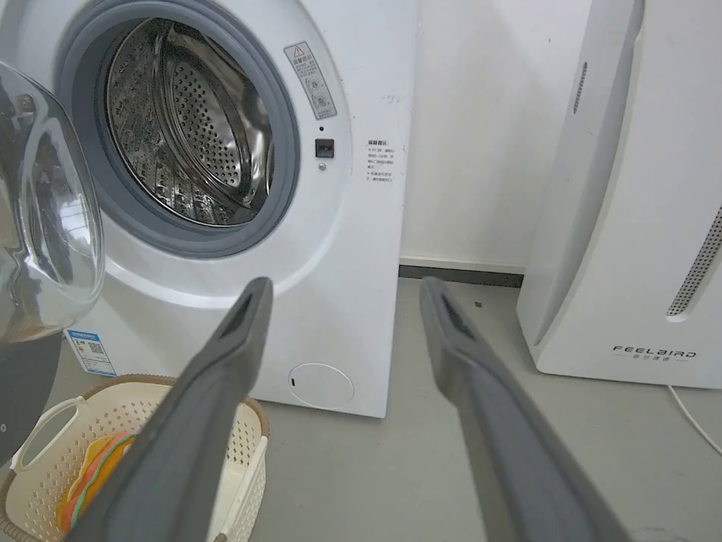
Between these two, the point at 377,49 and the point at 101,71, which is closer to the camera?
the point at 377,49

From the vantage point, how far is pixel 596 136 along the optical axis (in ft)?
1.828

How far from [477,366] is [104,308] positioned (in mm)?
691

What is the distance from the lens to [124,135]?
22.80 inches

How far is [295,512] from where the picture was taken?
21.10 inches

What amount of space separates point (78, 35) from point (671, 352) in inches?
40.45

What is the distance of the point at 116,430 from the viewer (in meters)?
0.550

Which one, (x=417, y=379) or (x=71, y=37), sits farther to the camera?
(x=417, y=379)

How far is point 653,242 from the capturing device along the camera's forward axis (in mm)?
574

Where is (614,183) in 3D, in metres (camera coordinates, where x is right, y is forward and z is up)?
(0.364, 0.546, 0.126)

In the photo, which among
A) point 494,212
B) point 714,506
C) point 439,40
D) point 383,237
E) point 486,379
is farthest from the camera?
point 494,212

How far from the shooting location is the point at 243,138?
81.6 centimetres

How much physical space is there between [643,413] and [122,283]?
938mm

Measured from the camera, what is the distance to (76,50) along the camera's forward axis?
41.5cm

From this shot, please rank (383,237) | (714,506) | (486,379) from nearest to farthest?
(486,379)
(383,237)
(714,506)

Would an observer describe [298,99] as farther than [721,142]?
No

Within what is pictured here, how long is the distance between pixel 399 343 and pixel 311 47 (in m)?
0.629

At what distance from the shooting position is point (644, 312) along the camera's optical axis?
2.114 feet

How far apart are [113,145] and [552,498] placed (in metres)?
0.674

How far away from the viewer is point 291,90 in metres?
0.409

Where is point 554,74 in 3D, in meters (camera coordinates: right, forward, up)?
(0.406, 0.785, 0.413)

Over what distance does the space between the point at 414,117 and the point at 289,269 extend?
53.8 cm

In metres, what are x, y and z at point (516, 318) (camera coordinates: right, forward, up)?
(0.380, 0.929, -0.117)
